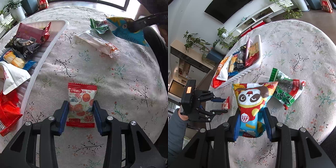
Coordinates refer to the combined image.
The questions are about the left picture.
Prompt: From the camera's point of view, is the floral tablecloth at (x=128, y=72) more than 3 inches away?
Options: No | Yes
Response: Yes

Prompt: depth of the white ribbed plastic tray at (x=51, y=46)
Options: 4.9 inches | 8.3 inches
Response: 4.9 inches

Prompt: How far away does the spot at (x=130, y=89) sit from the point where this was shot?
Options: 5.2 inches | 11.1 inches | 7.6 inches
Response: 5.2 inches

Prompt: What is the distance between the camera and the spot at (x=61, y=127)?
Options: 2.7 inches | 1.4 inches
Response: 2.7 inches

Prompt: Work out whether the spot at (x=126, y=91) or the spot at (x=64, y=43) is the more distant one.
Options: the spot at (x=64, y=43) | the spot at (x=126, y=91)
Response: the spot at (x=64, y=43)

Prompt: Which one is more in the foreground, the spot at (x=123, y=29) or the spot at (x=53, y=60)?
Options: the spot at (x=123, y=29) | the spot at (x=53, y=60)
Response: the spot at (x=123, y=29)

